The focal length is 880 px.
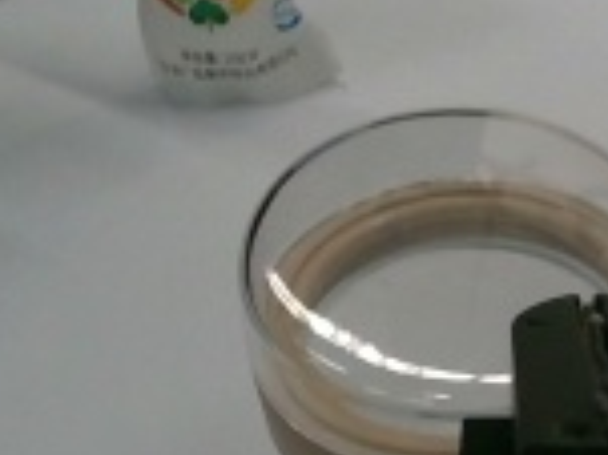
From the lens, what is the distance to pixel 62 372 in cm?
30.6

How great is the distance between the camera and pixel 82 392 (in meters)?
0.298

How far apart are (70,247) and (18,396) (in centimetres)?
7.5

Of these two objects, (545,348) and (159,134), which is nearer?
(545,348)

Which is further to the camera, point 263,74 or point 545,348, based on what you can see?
point 263,74

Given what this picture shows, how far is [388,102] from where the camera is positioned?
0.410m

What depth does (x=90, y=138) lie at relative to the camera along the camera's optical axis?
0.424m

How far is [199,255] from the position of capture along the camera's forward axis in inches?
13.55

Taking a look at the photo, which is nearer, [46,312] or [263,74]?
[46,312]

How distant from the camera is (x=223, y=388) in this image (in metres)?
0.287

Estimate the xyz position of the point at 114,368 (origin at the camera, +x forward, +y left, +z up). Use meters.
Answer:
(0.304, 0.060, -0.047)

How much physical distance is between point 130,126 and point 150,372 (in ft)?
0.525

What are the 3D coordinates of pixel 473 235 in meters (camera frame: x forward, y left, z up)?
(0.170, -0.033, -0.001)

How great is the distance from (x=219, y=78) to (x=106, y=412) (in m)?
0.178

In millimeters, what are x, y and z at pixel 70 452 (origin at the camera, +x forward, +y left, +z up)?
(278, 68, -68)

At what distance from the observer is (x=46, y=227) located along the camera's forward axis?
37.4 centimetres

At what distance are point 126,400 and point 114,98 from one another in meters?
0.198

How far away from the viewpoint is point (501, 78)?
0.414 meters

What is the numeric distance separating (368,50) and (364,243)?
0.984 feet

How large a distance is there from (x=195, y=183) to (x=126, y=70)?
114 mm

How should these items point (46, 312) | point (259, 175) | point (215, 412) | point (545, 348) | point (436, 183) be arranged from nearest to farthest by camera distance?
point (545, 348), point (436, 183), point (215, 412), point (46, 312), point (259, 175)

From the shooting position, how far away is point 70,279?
345mm

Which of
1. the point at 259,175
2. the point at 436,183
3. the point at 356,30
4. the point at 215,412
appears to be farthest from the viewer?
the point at 356,30
